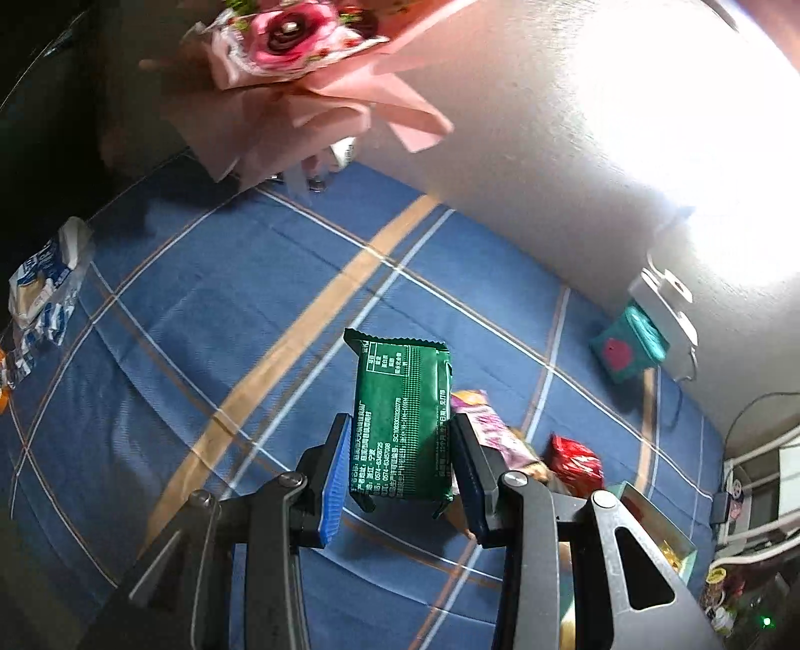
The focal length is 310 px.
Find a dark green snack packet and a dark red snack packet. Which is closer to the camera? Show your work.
Dark green snack packet: at (401, 411), depth ≈ 11.9 cm
Dark red snack packet: at (570, 459), depth ≈ 23.3 cm
Compare the depths: 11.9 < 23.3
Answer: dark green snack packet
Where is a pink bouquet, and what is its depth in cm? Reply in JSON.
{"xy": [270, 93], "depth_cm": 19.0}
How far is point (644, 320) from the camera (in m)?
0.284
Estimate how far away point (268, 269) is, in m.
0.287
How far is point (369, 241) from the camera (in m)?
0.336
